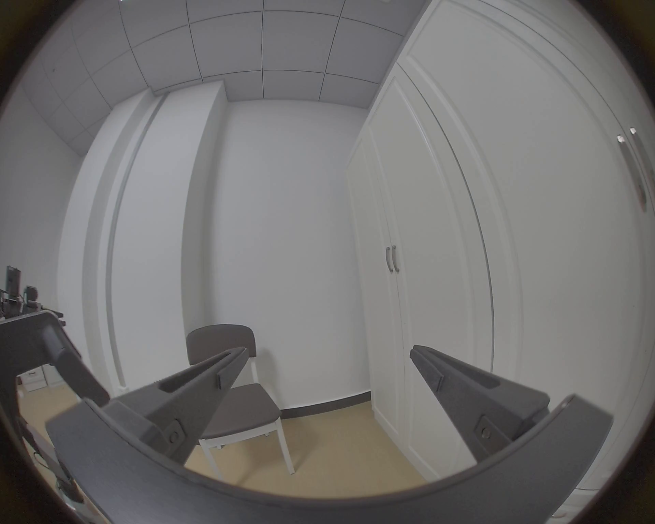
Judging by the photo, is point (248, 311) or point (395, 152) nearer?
point (395, 152)

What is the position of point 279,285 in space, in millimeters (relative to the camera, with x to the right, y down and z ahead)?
(-328, 153, 1186)

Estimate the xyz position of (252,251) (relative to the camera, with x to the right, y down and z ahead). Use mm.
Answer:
(-520, -75, 1179)

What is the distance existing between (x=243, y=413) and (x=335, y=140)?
2.072 meters

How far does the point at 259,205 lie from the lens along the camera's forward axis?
123.6cm

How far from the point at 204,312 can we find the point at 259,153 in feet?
4.313

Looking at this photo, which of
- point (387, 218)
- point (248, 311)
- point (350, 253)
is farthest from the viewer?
point (350, 253)

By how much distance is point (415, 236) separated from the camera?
0.573m

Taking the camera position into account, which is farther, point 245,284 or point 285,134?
point 285,134

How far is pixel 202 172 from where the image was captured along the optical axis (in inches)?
40.86

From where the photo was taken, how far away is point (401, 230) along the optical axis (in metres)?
0.646

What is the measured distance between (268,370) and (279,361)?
0.338 ft

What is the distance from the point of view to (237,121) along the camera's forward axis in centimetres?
130.1

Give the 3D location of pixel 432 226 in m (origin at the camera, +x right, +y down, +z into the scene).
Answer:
(0.321, -0.110, 0.491)

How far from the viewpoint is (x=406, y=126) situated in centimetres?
50.7

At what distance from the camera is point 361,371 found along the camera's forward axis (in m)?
1.208

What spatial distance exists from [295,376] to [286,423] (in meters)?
0.370

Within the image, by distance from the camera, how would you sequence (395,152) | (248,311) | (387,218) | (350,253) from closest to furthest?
(395,152), (387,218), (248,311), (350,253)

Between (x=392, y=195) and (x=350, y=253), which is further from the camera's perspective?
(x=350, y=253)

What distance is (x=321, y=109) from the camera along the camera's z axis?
152.4 centimetres

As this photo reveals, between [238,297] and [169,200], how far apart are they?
783mm

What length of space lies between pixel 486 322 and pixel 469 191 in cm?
31.7

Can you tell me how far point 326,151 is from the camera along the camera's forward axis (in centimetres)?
143.9
